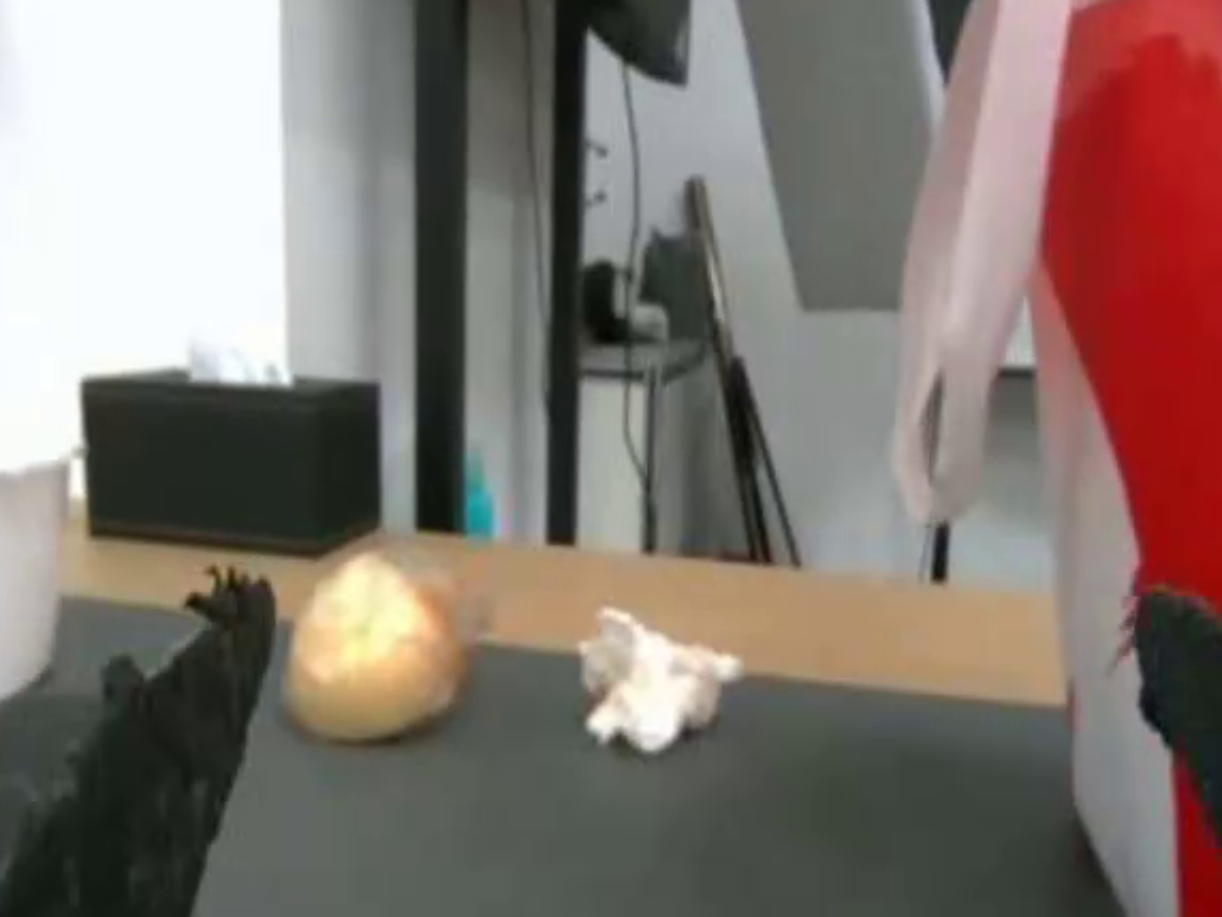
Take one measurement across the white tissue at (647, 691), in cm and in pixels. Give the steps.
True size ≈ 6.8 cm
Opposite edges: (581, 665), (712, 718)
Size in pixels = √((712 - 581)² + (718 - 665)²) = 141 px
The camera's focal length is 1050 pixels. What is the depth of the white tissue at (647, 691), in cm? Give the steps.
Distance = focal length × true size / size in pixels = 1050 × 6.8 / 141 = 50.6 cm
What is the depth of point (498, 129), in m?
1.349
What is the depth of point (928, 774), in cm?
48.3
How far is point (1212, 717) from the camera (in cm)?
11.1
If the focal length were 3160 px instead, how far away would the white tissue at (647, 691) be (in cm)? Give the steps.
Distance = focal length × true size / size in pixels = 3160 × 6.8 / 141 = 152.4 cm
